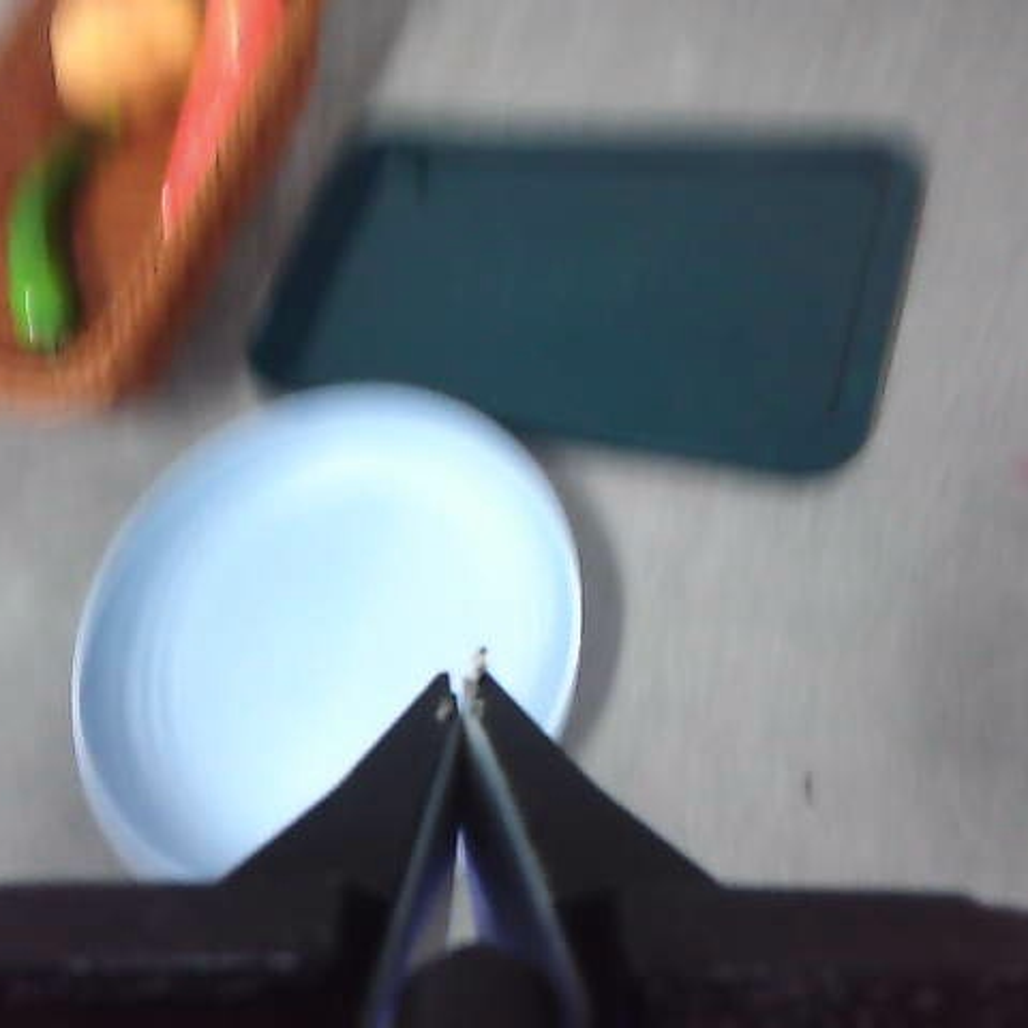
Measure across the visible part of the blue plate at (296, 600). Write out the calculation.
True size ≈ 20.7 cm
Opposite edges: (71, 709), (565, 512)
Size in the image = sqrt((565 - 71)^2 + (709 - 512)^2) = 532 px
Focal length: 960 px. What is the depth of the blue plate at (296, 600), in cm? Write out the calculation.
Depth = focal length * true size / size in the image = 960 * 20.7 / 532 = 37.4 cm
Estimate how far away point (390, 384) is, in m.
0.417
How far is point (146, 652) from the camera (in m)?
0.403
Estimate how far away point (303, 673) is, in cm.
37.7
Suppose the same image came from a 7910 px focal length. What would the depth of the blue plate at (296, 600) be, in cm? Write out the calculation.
Depth = focal length * true size / size in the image = 7910 * 20.7 / 532 = 307.8 cm
